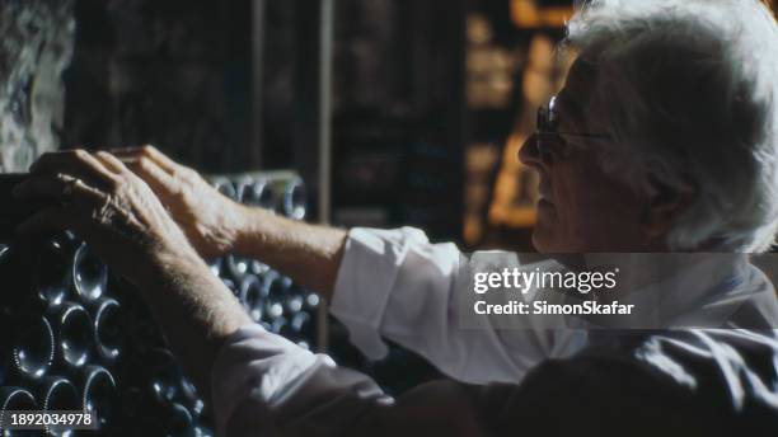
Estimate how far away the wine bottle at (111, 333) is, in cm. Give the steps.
Opposite edges: (106, 297), (107, 361)
True size ≈ 9.4 cm
Size in the image = √((107 - 106)² + (361 - 297)²) = 64 px
Focal length ≈ 910 px
Distance from the camera = focal length × true size / size in the image = 910 × 9.4 / 64 = 133.7 cm
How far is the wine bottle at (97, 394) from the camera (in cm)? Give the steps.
Opposite edges: (105, 368), (95, 431)
True size ≈ 9.1 cm
Size in the image = √((105 - 95)² + (431 - 368)²) = 64 px
Distance from the camera = focal length × true size / size in the image = 910 × 9.1 / 64 = 129.4 cm
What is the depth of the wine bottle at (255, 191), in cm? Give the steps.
Opposite edges: (240, 196), (274, 196)
True size ≈ 7.1 cm
Size in the image = 274 - 240 = 34 px
Distance from the camera = focal length × true size / size in the image = 910 × 7.1 / 34 = 190.0 cm
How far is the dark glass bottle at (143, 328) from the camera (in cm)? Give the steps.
Opposite edges: (136, 296), (144, 354)
True size ≈ 8.9 cm
Size in the image = √((144 - 136)² + (354 - 296)²) = 59 px
Distance from the camera = focal length × true size / size in the image = 910 × 8.9 / 59 = 137.3 cm
